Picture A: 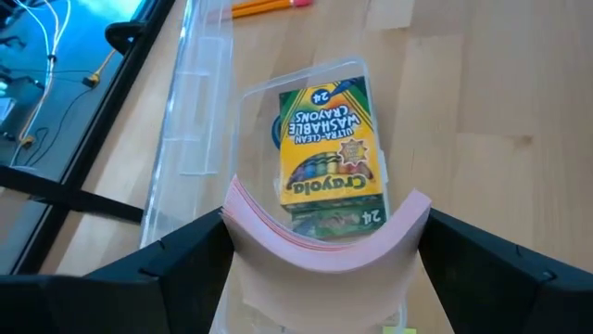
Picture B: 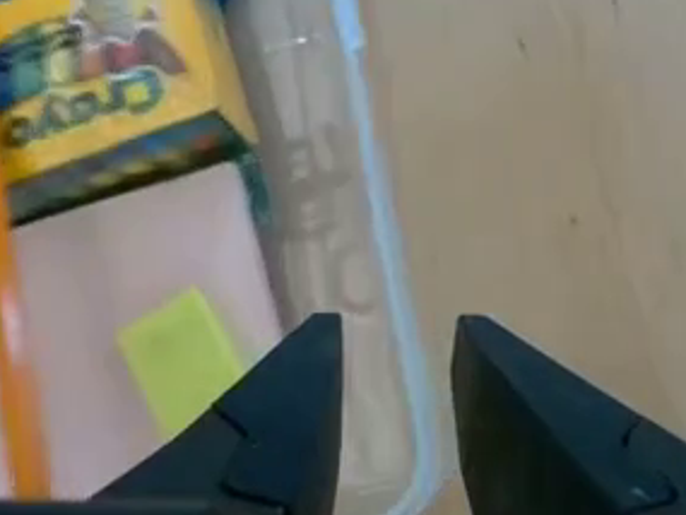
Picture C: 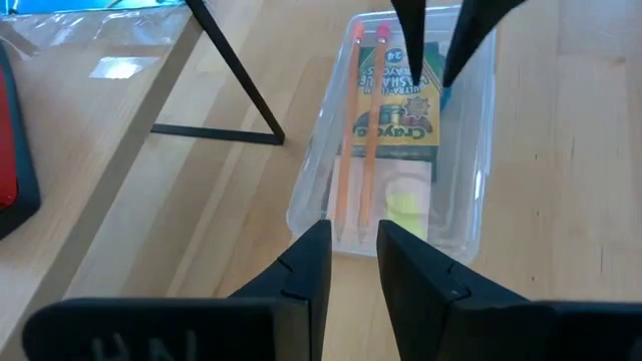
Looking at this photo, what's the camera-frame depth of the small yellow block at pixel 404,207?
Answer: 24.1 cm
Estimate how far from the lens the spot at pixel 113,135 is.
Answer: 15.4 cm
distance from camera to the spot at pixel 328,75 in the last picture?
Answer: 33.7 cm
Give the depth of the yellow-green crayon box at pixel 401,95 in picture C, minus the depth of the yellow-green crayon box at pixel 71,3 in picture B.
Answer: 8.5 cm
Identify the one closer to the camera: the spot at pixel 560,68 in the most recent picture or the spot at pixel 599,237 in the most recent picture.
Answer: the spot at pixel 599,237 in the most recent picture
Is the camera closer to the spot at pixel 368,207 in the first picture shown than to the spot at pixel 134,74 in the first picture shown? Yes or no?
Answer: yes
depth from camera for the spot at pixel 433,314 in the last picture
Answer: 6.3 cm
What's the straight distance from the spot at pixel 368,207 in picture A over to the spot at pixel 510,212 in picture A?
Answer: 9.0 cm
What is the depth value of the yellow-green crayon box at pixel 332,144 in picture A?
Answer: 21.8 cm
